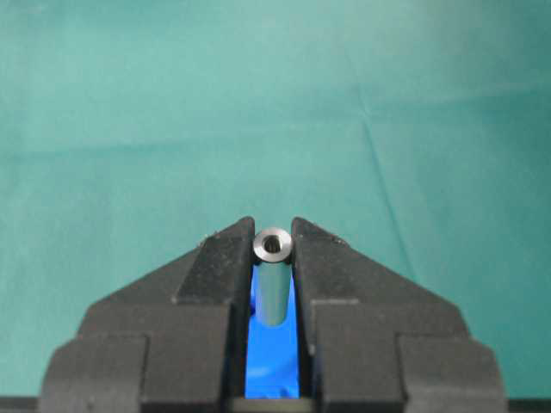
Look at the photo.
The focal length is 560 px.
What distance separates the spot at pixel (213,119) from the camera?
35.7 cm

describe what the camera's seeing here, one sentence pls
A black gripper holds a shiny metallic cylinder end-on over a creased green surface, with a bright blue object visible between the jaws.

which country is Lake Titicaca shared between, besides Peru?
Bolivia

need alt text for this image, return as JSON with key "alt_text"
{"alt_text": "Black gripper jaws holding a shiny metal rod above a creased green surface"}

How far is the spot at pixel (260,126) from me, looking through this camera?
35.3 cm

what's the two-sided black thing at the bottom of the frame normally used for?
It's a gripper, used for grasping and holding objects.

